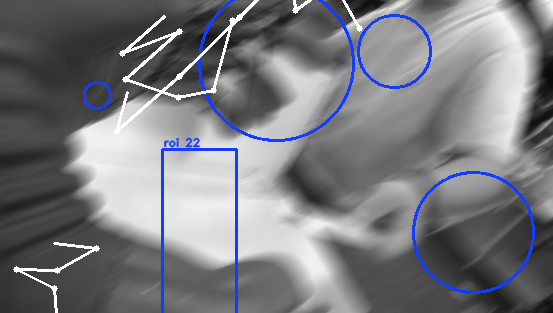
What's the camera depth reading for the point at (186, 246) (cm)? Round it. 36
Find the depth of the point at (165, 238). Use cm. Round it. 36
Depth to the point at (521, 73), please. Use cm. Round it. 48
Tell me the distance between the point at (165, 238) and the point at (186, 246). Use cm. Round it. 3
